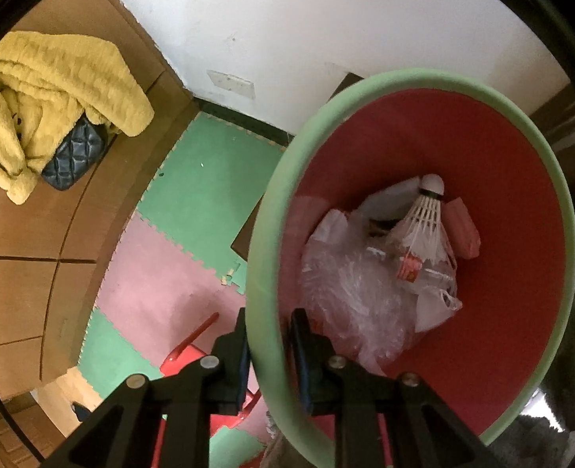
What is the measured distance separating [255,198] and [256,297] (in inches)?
33.02

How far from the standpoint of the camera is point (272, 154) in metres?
0.931

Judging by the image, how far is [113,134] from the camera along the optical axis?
0.575m

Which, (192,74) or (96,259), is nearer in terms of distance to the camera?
(192,74)

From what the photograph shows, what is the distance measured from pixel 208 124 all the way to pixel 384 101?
40.24 inches

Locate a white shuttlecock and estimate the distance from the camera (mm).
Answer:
(426, 216), 210 mm

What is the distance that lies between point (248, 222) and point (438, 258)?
0.265m

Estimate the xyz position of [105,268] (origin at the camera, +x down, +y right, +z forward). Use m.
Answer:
(0.151, -0.864, 0.907)

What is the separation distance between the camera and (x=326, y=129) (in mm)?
116

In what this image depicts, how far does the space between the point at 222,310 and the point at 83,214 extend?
0.655 m

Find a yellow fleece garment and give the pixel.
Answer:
(43, 102)

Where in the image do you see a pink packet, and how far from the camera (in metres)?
(467, 228), 0.198 metres

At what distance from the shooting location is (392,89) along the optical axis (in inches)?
4.63

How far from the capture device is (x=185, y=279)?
0.895 m

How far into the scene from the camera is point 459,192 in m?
0.192

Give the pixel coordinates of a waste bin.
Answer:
(517, 114)

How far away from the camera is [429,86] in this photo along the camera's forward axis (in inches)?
4.52

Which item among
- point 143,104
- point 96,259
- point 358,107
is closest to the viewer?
point 358,107

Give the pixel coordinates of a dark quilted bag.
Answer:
(74, 157)

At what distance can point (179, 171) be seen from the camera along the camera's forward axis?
3.126ft

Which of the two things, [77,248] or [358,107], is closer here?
[358,107]

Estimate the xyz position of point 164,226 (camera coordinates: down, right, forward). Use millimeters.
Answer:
(-40, -514, 929)
